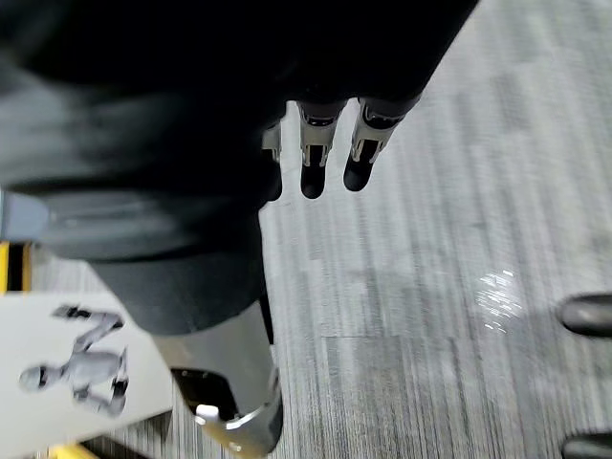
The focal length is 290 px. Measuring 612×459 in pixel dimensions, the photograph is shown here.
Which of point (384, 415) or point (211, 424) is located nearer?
point (211, 424)

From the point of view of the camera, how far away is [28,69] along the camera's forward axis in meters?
0.035

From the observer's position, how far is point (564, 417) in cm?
42.3

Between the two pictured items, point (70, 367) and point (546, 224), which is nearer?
point (546, 224)

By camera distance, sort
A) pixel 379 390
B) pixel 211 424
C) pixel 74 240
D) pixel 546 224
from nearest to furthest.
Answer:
pixel 74 240
pixel 211 424
pixel 546 224
pixel 379 390

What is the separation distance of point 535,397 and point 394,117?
22.16 inches

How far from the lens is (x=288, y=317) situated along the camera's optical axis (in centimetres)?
75.6

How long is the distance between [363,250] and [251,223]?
58.6cm

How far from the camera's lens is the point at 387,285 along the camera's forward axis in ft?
1.953

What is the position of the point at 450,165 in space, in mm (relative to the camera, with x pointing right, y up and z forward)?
(293, 144, 547)

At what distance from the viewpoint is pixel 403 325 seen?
575 millimetres

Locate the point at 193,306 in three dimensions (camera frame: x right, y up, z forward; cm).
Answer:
(-2.2, -1.4, 6.1)

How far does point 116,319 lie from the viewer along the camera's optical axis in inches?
35.16

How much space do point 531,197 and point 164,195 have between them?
59.3 centimetres

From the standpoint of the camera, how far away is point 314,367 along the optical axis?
700mm

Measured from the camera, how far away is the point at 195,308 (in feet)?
0.200

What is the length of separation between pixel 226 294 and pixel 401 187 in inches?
23.19

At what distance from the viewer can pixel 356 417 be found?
0.628 m

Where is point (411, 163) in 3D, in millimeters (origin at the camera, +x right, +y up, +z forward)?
(233, 160, 585)

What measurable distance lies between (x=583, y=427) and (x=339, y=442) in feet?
1.459

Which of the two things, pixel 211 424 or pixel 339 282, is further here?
pixel 339 282

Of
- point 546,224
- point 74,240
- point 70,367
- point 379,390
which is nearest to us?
point 74,240

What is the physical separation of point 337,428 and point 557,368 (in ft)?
1.466
